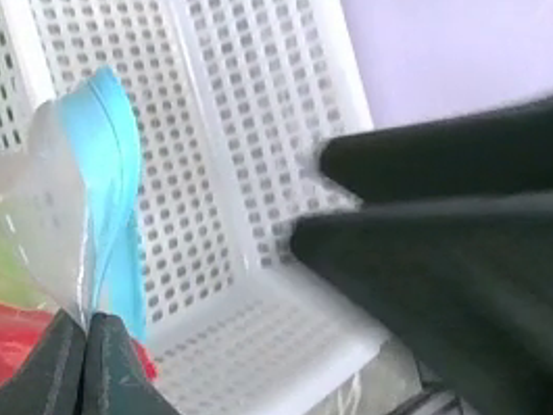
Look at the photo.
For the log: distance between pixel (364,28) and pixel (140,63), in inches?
That's roughly 14 inches.

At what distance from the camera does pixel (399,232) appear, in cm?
The depth is 19 centimeters.

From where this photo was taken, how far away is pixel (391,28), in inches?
Approximately 31 inches.

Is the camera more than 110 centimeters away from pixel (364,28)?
No.

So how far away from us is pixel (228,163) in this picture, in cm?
Around 56 centimeters.

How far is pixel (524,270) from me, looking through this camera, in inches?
Depth: 8 inches.

